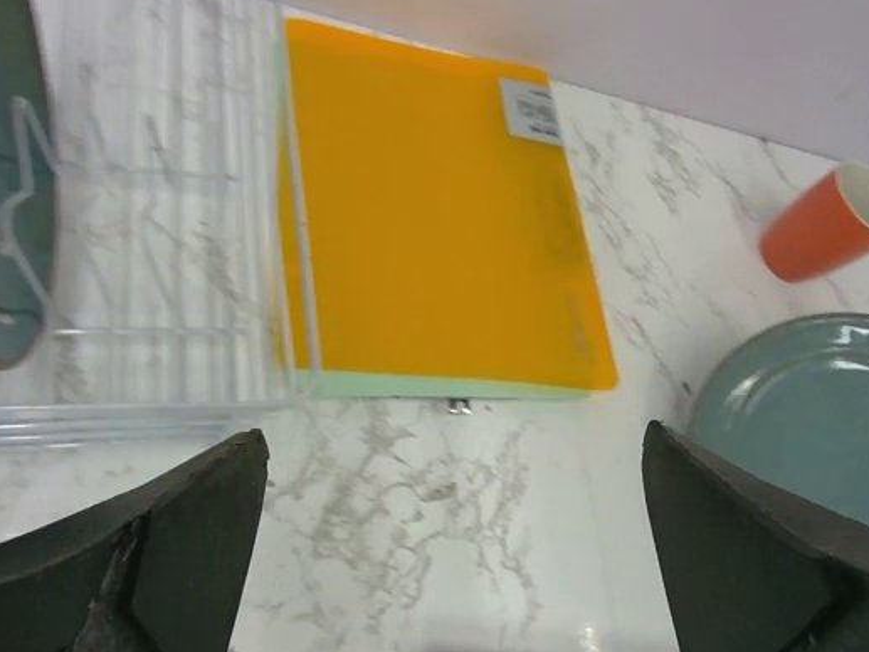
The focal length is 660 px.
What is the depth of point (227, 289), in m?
0.413
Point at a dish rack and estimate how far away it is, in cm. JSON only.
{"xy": [168, 340], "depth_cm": 38.6}
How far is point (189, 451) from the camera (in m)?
0.365
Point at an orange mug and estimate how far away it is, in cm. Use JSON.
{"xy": [851, 210], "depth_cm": 55.5}
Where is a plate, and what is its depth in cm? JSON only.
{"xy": [841, 407], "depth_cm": 47.9}
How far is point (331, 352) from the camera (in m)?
0.409
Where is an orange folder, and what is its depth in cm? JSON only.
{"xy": [452, 268], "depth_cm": 46.9}
